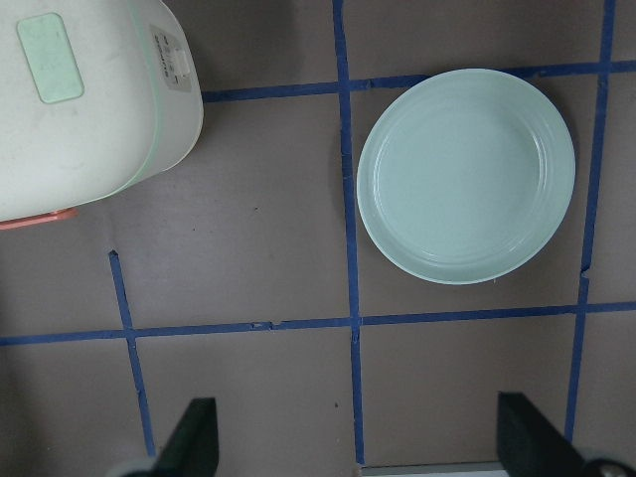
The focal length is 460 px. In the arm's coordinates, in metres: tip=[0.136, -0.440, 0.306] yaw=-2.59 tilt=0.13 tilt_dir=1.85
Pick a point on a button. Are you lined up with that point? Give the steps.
Button: at (49, 43)
Spot straight below the gripper: (343, 229)
Error right in the image: about -0.160 m
Error up in the image: about 0.143 m
Image right, in the arm's axes = (cos(yaw), sin(yaw)) = (cos(-2.59), sin(-2.59)) = (-0.852, -0.524)
Image up, in the arm's axes = (-sin(yaw), cos(yaw)) = (0.524, -0.852)
Move = error right * image right + error up * image up = -0.160 * (-0.852, -0.524) + 0.143 * (0.524, -0.852) = (0.211, -0.038) m
Target = tip + move = (0.136, -0.440) + (0.211, -0.038) = (0.347, -0.478) m
Distance to move = sqrt(0.211^2 + (-0.038)^2) = 0.214 m
Lined up (within 0.02 m)? 0.214 >= 0.02, so no
